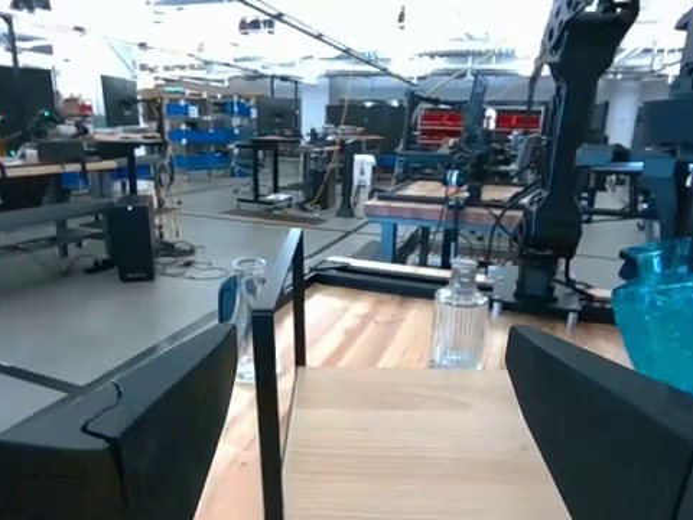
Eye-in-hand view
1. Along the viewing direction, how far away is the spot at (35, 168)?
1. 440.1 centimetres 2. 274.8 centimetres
2. 274.8 centimetres
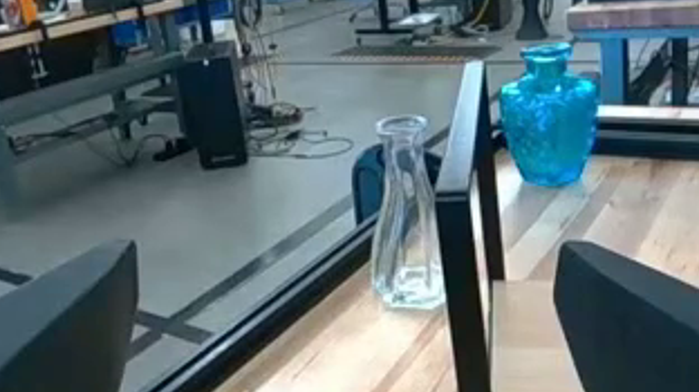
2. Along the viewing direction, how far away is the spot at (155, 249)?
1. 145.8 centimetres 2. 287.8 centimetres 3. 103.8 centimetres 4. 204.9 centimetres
2. 287.8 centimetres
